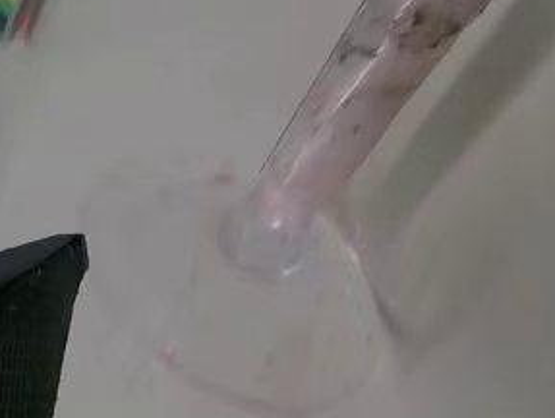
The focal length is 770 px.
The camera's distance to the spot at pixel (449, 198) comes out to 15.1 centimeters.
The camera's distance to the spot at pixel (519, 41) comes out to 14.1 centimeters.
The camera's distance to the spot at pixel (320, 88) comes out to 14.8 centimeters.
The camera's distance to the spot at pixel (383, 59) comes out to 13.7 centimeters.
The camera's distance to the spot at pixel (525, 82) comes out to 13.8 centimeters.
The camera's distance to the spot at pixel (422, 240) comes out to 15.6 centimeters.
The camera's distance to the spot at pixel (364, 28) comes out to 13.7 centimeters.
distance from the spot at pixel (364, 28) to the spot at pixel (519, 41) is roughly 3.0 centimeters
